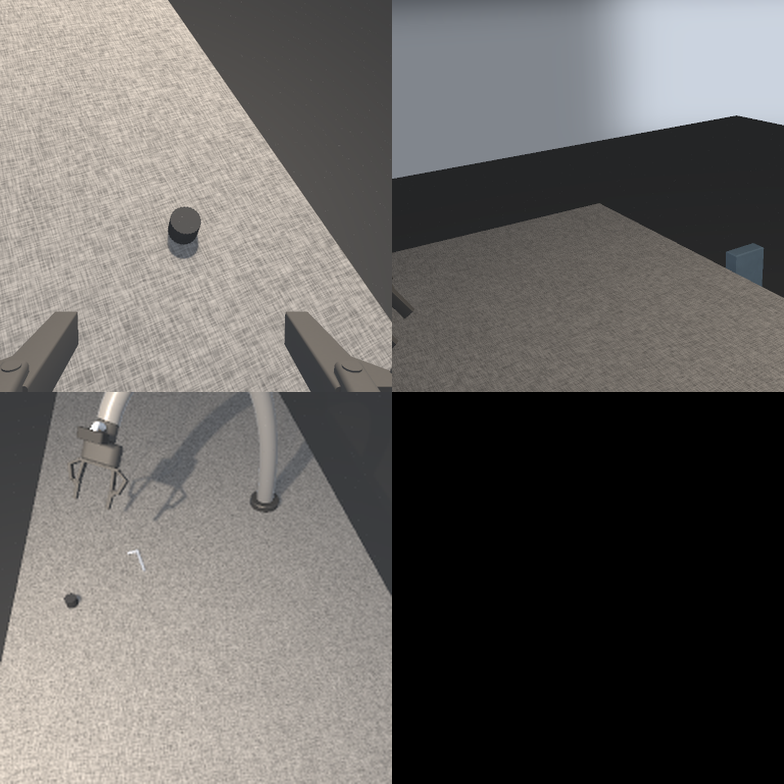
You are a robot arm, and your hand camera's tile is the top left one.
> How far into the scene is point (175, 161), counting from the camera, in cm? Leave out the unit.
43.8
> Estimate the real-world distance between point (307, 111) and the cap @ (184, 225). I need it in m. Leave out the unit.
1.595
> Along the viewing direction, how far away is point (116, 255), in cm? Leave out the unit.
36.6
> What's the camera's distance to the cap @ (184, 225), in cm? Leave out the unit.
36.9
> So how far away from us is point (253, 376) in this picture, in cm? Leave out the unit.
32.9
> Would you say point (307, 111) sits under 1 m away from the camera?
no
